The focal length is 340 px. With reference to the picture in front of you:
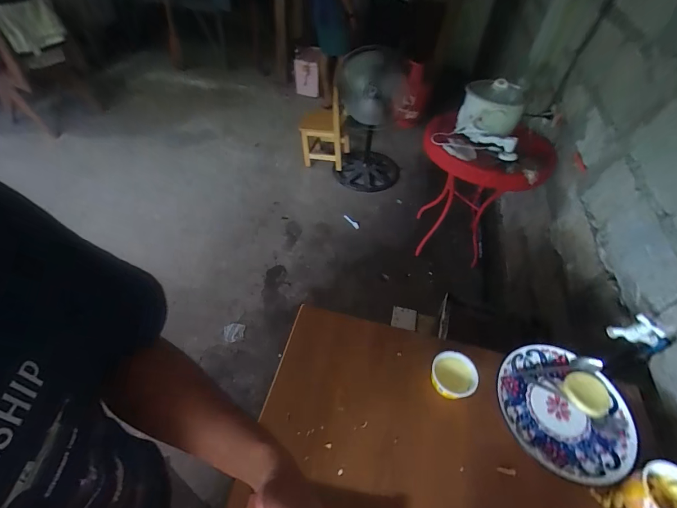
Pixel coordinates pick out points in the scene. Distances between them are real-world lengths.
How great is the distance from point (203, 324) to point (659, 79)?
83.12 inches

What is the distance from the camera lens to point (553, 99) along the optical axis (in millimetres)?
1880

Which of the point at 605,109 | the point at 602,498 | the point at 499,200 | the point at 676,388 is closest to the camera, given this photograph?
the point at 602,498

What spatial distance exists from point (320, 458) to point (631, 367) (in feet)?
2.90

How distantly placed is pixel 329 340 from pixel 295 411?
16.7cm

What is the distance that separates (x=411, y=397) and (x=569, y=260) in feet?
3.29

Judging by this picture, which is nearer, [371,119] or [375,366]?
[375,366]

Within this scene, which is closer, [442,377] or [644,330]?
[442,377]

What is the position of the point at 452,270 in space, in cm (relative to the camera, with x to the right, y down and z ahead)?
(69.9, 10.2, 206.7)

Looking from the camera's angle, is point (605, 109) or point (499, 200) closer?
point (605, 109)

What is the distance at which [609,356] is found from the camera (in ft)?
3.18

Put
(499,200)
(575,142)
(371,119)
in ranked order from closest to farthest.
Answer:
1. (575,142)
2. (499,200)
3. (371,119)

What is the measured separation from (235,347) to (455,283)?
1298 millimetres

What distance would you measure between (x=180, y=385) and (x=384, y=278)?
1624mm

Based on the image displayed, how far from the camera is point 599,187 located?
1.27m

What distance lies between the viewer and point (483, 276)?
6.771 ft

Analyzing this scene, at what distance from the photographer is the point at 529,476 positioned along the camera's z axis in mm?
637

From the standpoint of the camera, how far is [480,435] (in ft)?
2.22

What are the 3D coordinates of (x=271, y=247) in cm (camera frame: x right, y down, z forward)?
(-41.8, -4.1, 211.3)

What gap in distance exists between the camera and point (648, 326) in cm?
81.6

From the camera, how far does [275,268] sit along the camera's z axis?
2.04 m

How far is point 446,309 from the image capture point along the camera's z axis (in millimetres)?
1424

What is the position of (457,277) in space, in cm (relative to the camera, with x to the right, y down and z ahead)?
(72.6, 14.6, 205.8)
